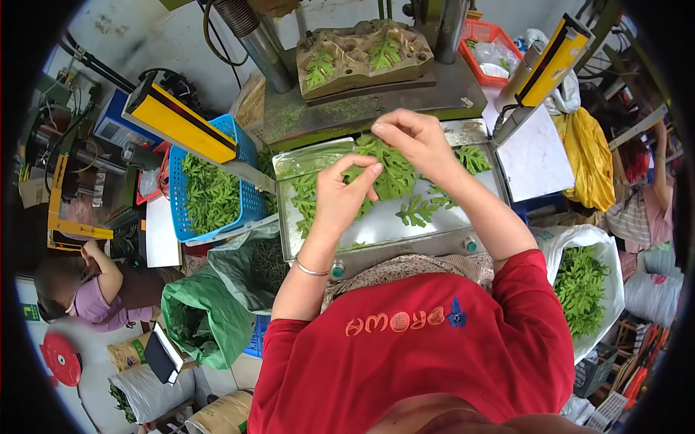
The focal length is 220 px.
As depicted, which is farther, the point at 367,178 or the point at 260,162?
the point at 260,162

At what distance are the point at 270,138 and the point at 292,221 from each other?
0.633 feet

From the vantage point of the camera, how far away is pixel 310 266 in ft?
0.986

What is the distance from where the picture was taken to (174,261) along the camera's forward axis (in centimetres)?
63.2

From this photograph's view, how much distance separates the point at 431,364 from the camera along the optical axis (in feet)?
0.550

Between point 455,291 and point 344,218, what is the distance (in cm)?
17.0

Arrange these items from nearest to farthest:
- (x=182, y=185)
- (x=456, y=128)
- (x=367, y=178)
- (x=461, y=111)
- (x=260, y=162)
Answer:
(x=367, y=178) → (x=461, y=111) → (x=456, y=128) → (x=182, y=185) → (x=260, y=162)

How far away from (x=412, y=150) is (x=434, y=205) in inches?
9.65

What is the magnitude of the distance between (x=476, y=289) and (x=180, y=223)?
783mm

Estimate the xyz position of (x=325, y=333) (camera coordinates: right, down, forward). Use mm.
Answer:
(-32, 142, 243)

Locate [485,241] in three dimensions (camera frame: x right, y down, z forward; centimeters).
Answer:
(20.8, 3.8, 29.8)

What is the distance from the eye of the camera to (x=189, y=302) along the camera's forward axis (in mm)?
568

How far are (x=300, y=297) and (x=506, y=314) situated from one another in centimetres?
28.6

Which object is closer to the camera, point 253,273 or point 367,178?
point 367,178

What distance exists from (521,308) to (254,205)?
2.196ft

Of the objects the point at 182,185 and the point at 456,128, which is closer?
the point at 456,128

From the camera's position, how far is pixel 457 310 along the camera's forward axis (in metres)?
0.229

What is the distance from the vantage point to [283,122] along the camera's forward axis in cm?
41.2

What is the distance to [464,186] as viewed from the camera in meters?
0.243

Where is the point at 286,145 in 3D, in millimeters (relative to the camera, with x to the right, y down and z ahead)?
(-133, -146, 427)

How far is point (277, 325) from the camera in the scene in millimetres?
304

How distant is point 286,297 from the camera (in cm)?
31.9

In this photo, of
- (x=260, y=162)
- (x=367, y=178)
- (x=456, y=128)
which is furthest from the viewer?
(x=260, y=162)
